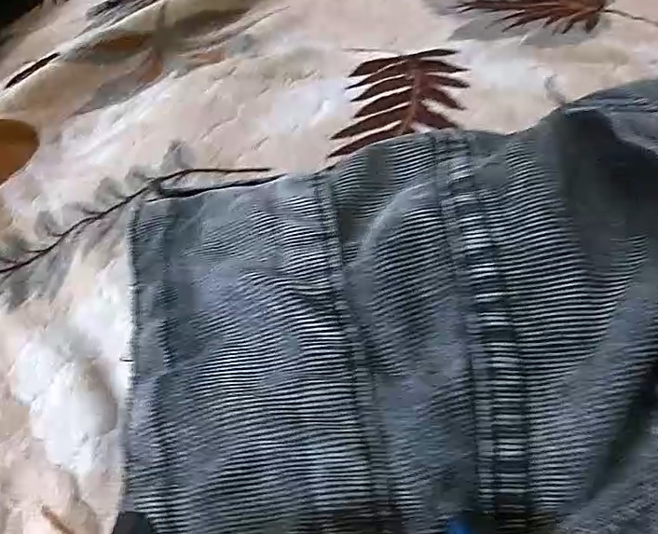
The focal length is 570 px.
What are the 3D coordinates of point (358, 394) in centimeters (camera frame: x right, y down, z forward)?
(0.7, 3.0, 13.1)

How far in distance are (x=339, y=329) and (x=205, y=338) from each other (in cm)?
3.8

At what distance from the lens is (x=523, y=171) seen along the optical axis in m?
0.149

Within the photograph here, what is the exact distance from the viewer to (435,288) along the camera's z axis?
0.140m

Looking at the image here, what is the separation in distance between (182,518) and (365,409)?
0.163 feet

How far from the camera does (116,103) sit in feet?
1.105

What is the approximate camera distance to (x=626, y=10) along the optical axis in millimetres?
328

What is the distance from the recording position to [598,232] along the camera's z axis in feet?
0.437

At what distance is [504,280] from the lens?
0.133 metres

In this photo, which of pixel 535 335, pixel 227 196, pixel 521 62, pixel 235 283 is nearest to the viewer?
pixel 535 335

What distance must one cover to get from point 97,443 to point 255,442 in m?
0.071

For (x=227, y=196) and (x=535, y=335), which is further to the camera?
(x=227, y=196)

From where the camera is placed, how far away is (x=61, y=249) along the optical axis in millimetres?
247

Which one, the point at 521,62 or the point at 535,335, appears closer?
the point at 535,335

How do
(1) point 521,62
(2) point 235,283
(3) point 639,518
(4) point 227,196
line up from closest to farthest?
(3) point 639,518
(2) point 235,283
(4) point 227,196
(1) point 521,62

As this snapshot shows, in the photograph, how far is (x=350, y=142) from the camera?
0.261 meters

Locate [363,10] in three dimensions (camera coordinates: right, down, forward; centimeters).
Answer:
(2.5, -18.2, 37.6)

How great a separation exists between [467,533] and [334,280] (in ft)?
0.251

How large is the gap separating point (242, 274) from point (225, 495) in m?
0.065

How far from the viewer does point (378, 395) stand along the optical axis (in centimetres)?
13.0

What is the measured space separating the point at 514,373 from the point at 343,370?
0.041 m

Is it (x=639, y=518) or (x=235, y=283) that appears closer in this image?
(x=639, y=518)

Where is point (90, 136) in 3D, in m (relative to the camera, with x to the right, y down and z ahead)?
(-0.138, -0.082, 0.313)
